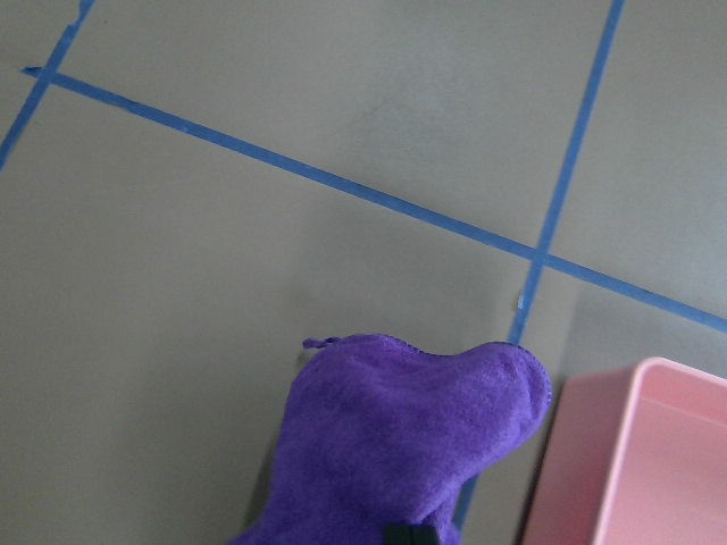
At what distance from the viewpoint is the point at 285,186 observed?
1.302 feet

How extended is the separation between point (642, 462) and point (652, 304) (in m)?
0.12

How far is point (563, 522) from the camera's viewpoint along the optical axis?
0.32 meters

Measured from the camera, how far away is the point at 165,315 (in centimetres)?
37.3

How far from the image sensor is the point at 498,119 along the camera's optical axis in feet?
1.38

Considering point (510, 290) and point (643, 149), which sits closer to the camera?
point (510, 290)

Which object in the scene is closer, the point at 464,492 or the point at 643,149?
the point at 464,492

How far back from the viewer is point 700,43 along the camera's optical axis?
452mm

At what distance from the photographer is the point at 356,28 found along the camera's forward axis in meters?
0.42

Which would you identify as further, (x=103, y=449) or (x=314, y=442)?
(x=103, y=449)

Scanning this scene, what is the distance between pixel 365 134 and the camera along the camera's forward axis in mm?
410

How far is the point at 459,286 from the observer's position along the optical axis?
39.5 centimetres

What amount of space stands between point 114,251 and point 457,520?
0.31 metres

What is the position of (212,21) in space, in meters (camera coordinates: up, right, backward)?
(0.198, -0.120, -0.415)

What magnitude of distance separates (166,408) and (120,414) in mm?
30

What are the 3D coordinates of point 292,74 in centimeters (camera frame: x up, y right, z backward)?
(15.5, -5.7, -41.3)

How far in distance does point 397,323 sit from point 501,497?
0.471ft
